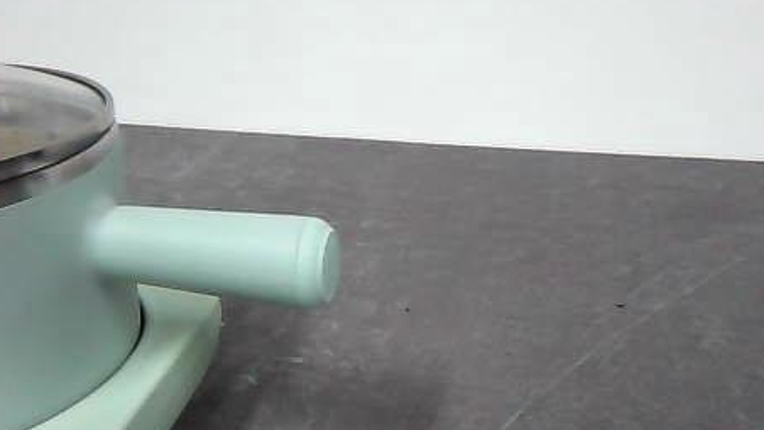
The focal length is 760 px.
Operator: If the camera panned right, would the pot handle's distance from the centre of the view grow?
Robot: yes
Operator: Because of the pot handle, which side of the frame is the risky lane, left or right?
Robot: left
